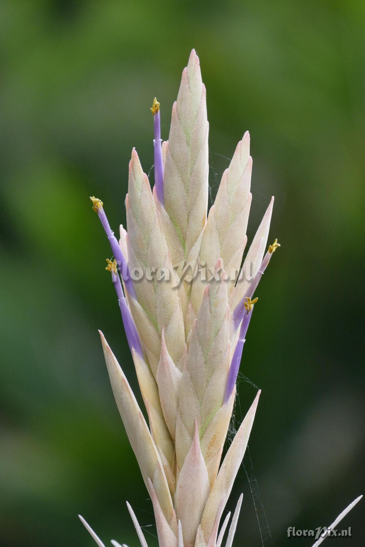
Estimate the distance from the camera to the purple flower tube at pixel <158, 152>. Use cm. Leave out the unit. 19.2
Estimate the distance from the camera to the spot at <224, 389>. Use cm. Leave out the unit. 19.0
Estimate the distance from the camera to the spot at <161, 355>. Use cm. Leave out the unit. 19.0
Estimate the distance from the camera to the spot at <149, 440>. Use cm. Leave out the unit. 18.9
